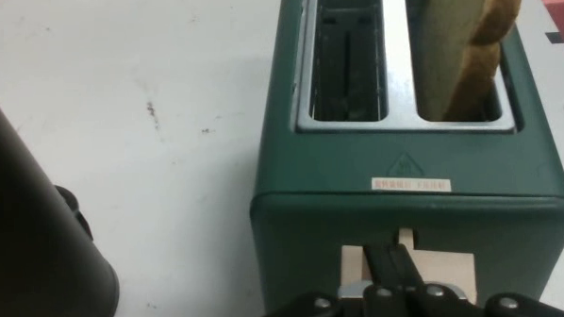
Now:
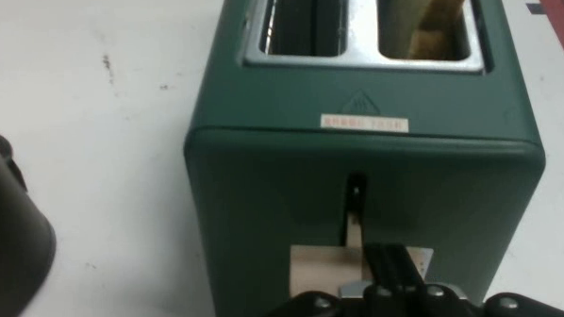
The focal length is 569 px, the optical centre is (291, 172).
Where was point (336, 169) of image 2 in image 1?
[386, 226]
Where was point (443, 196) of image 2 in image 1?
[484, 246]
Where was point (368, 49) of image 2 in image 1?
[408, 112]
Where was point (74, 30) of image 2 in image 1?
[119, 79]
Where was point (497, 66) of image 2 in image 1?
[527, 124]
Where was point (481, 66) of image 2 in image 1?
[512, 125]
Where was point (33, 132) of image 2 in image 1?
[88, 180]
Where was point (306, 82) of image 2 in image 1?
[355, 146]
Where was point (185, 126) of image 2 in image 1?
[228, 168]
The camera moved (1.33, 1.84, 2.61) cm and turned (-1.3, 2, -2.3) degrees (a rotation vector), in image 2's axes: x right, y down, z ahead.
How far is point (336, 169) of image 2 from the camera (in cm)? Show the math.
Same point in image 1: (386, 226)
Lens distortion: small
With the camera's turn undone = (386, 226) rotated by (1.3, -2, 2.3) degrees = (364, 216)
Parallax in y = 216 − 169 = 47 px
Pixels from centre = 216 − 172 = 44 px
Depth = (focal length × move down − pixels from centre × move ahead) / parallax = (569 × 1.84 − 44 × 2.61) / 47 = (1046.96 − 114.84) / 47 = 932.12 / 47 = 19.8 cm
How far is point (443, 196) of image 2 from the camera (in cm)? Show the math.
Same point in image 1: (484, 246)
Lens distortion: small
With the camera's turn undone = (484, 246) rotated by (1.3, -2, 2.3) degrees = (459, 239)
Parallax in y = 239 − 196 = 43 px
Pixels from centre = 239 − 172 = 67 px
Depth = (focal length × move down − pixels from centre × move ahead) / parallax = (569 × 1.84 − 67 × 2.61) / 43 = (1046.96 − 174.87) / 43 = 872.09 / 43 = 20.3 cm
